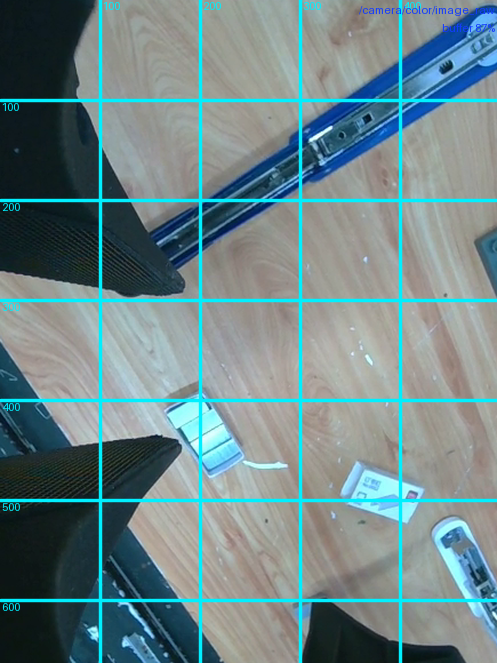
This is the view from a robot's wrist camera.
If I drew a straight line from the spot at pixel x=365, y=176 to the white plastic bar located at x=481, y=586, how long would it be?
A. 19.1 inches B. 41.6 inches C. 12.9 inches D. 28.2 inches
C.
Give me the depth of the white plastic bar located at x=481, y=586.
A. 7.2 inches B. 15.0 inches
B.
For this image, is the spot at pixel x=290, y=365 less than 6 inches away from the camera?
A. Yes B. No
B.
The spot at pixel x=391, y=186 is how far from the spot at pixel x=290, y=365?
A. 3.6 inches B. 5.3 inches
B.
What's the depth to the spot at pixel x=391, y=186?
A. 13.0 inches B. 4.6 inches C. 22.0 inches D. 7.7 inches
A.
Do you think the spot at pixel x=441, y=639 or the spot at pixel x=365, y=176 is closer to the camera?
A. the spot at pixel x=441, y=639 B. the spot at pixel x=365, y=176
B.
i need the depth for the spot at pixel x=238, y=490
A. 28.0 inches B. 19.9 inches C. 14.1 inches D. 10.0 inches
C.
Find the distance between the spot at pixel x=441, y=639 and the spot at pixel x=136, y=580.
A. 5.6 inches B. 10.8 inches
B.
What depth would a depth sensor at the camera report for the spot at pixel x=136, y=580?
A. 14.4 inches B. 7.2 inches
A.
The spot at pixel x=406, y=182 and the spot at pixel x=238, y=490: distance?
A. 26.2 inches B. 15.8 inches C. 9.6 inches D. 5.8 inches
C.
